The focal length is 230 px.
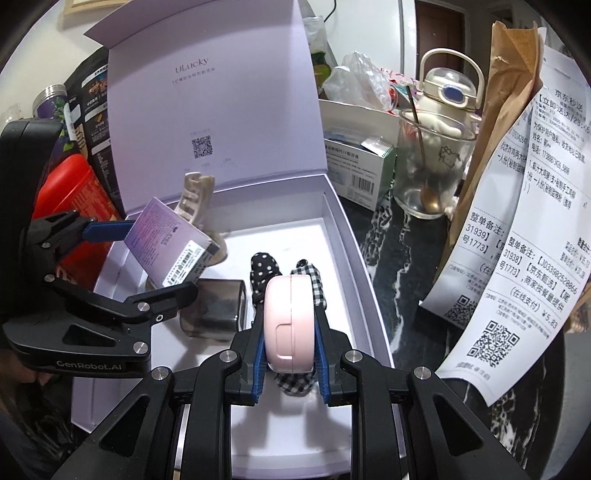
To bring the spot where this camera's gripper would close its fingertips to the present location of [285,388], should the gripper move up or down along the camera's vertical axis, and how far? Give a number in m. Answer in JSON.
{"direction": "down", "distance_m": 0.048}

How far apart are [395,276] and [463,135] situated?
0.20m

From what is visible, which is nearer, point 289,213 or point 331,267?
point 331,267

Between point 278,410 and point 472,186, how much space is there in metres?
0.20

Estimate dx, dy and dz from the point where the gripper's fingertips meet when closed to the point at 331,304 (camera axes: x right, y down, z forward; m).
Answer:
(0.032, 0.005, 0.049)

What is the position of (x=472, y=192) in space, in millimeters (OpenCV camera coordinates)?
(118, -39, 109)

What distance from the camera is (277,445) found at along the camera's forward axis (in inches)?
4.45

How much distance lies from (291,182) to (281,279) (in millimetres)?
128

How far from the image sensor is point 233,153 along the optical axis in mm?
189

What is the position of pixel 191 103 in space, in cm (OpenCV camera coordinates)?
(-9.4, -13.9, 16.4)

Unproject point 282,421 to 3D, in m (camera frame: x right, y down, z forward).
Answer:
(-0.006, 0.117, 0.125)

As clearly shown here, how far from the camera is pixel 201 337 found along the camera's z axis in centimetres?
15.6

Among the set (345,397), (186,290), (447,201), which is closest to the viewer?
(345,397)

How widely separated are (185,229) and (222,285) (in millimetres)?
50

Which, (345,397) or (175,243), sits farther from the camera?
(175,243)

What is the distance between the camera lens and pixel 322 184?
0.682 ft

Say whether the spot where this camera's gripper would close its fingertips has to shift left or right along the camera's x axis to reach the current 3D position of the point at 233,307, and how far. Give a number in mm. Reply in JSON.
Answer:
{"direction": "left", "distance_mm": 42}

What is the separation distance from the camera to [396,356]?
147 millimetres

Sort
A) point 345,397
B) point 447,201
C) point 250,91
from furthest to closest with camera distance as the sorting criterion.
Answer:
point 447,201, point 250,91, point 345,397

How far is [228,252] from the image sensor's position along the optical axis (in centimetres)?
22.5

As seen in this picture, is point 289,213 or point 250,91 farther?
point 289,213

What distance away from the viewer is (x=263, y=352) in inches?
3.51

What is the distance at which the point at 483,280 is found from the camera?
0.344 ft

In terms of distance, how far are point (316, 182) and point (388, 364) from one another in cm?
16.6

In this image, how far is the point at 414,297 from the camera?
6.91 inches

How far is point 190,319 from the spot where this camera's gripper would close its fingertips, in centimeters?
7.9

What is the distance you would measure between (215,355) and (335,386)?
0.149 ft
